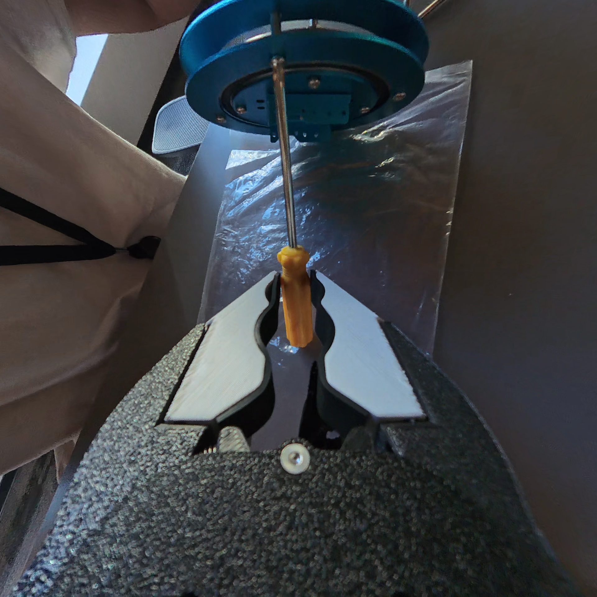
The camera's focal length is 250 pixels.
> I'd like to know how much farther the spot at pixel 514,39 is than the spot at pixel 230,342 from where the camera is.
0.070 m
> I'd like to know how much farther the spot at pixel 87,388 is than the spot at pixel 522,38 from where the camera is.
0.099 m
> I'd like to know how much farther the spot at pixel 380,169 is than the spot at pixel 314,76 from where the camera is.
0.070 m
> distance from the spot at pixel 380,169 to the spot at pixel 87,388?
0.333 m
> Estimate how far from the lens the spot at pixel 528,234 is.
0.142 m
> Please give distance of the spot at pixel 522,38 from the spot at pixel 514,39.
0.004 m
